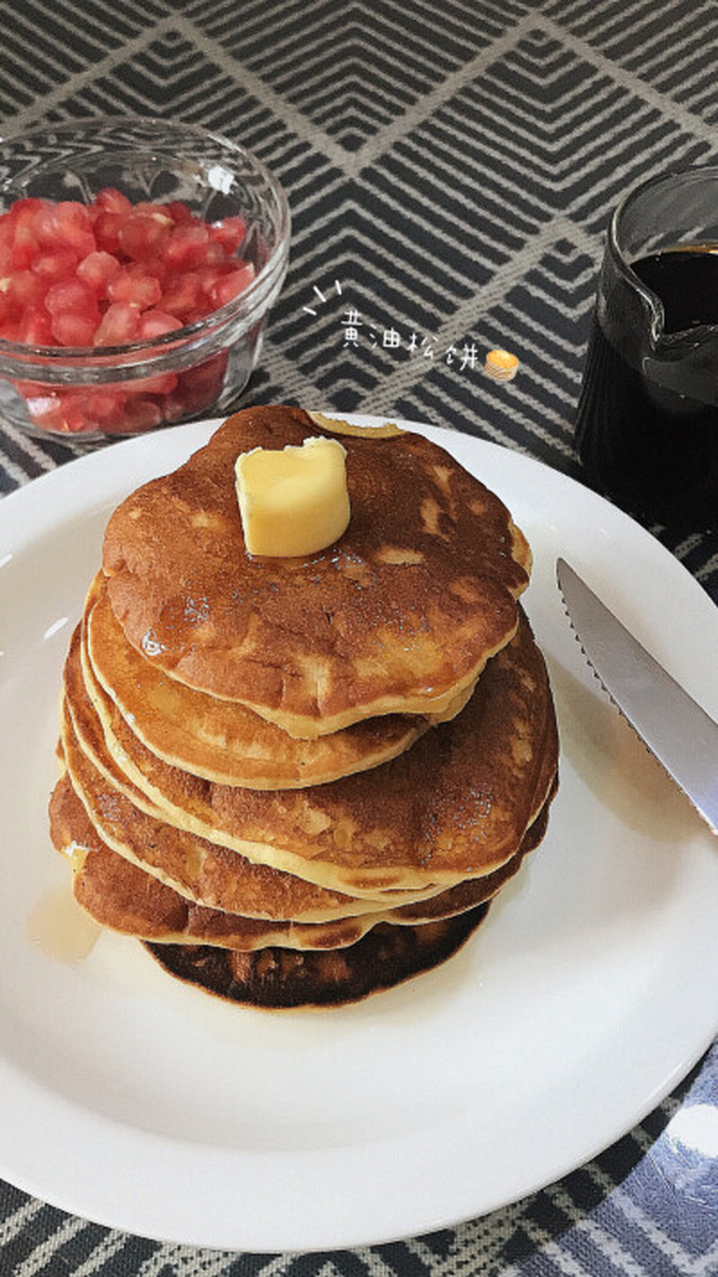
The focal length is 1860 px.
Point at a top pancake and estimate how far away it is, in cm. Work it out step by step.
Pixel: (325, 600)
Edges: (106, 575), (523, 586)
Span in the image = √((523 - 106)² + (586 - 575)²) = 417 px
Real span ≈ 9.8 cm
Depth = focal length · real span / span in the image = 1860 · 9.8 / 417 = 43.7 cm
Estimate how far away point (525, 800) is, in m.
0.463
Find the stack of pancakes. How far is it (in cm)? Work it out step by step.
Pixel: (304, 726)
Edges: (239, 1001), (385, 430)
Span in the image = √((385 - 239)² + (1001 - 430)²) = 589 px
Real span ≈ 14.2 cm
Depth = focal length · real span / span in the image = 1860 · 14.2 / 589 = 44.8 cm
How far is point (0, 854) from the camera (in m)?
0.488
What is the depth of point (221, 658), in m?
0.422
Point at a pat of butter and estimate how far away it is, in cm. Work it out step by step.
Pixel: (293, 498)
Edges: (252, 554), (336, 440)
Span in the image = √((336 - 252)² + (554 - 440)²) = 142 px
Real span ≈ 3.3 cm
Depth = focal length · real span / span in the image = 1860 · 3.3 / 142 = 43.2 cm
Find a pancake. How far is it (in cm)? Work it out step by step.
Pixel: (216, 927)
Edges: (72, 884), (489, 898)
Span in the image = √((489 - 72)² + (898 - 884)²) = 417 px
Real span ≈ 10.4 cm
Depth = focal length · real span / span in the image = 1860 · 10.4 / 417 = 46.4 cm
